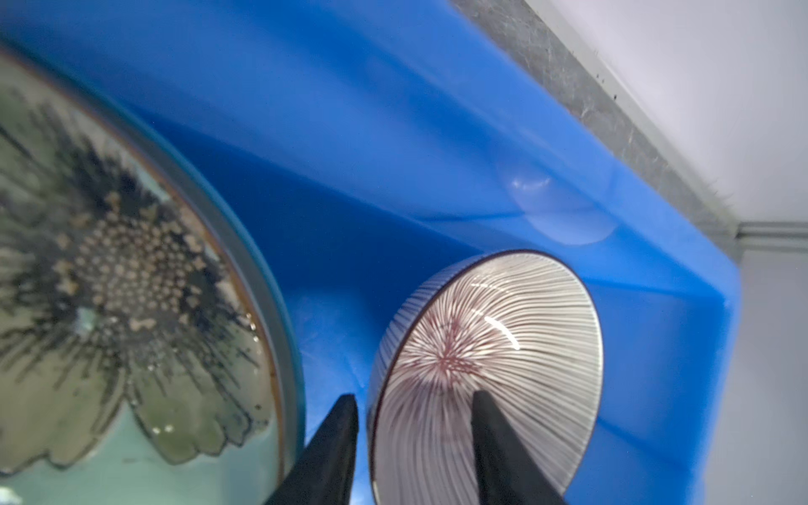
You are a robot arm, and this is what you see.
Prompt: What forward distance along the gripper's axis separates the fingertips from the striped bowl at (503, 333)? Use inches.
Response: 1.9 in more.

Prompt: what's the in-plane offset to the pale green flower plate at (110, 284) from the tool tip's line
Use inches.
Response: It needs 2.8 in to the left and 1.9 in up.

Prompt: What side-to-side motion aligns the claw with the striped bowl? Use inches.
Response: Roughly 1.9 in to the right for the striped bowl.

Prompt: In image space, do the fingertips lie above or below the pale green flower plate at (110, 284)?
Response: In the photo, the fingertips are below the pale green flower plate at (110, 284).

